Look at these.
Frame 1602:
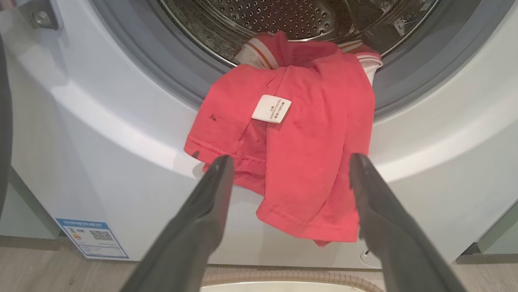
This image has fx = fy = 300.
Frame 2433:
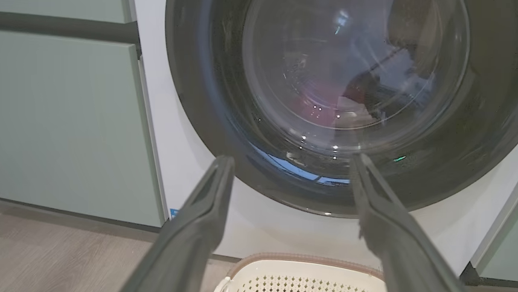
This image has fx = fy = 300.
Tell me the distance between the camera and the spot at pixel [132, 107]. About 513 mm from the camera.
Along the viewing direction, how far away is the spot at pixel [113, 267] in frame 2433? 714 mm.
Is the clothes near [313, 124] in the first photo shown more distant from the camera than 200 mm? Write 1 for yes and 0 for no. 1
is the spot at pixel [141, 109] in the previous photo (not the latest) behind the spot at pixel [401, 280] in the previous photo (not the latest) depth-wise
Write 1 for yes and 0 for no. 1
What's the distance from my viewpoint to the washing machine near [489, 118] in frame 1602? The camera is 259 mm from the washing machine near [489, 118] in frame 1602.
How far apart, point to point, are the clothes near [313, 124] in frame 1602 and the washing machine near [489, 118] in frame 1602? It's about 174 mm.
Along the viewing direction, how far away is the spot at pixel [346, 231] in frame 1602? Around 324 mm.
